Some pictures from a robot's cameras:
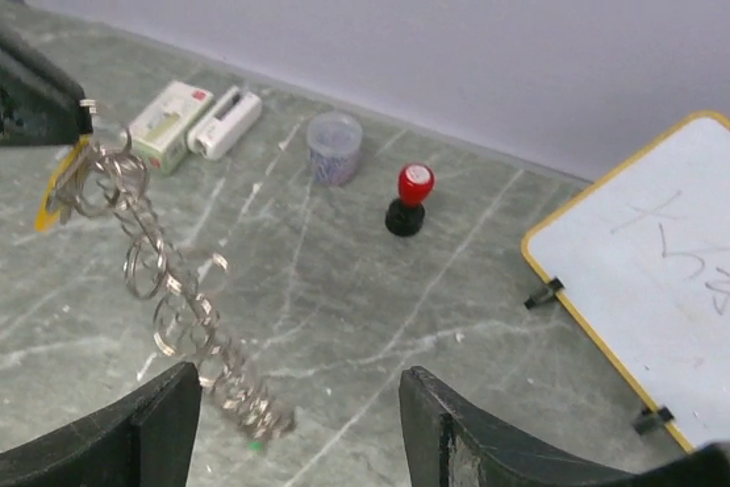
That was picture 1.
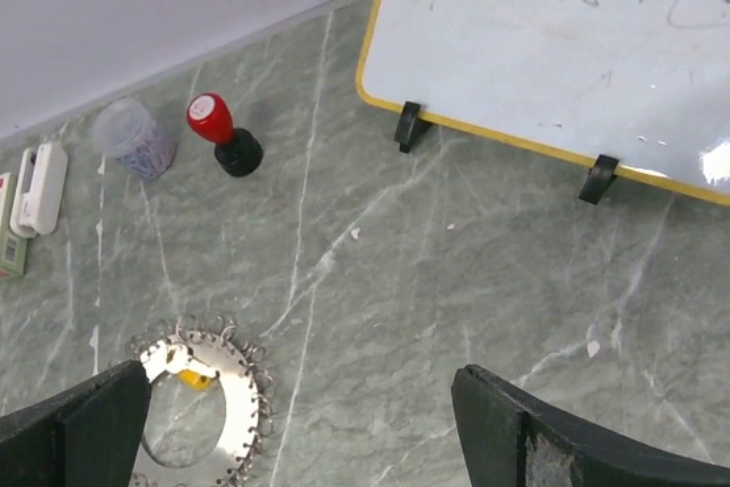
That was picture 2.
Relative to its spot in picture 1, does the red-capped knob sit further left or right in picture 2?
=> left
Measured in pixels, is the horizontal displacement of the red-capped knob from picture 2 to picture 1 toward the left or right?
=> right
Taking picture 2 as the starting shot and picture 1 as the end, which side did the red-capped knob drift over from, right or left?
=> left
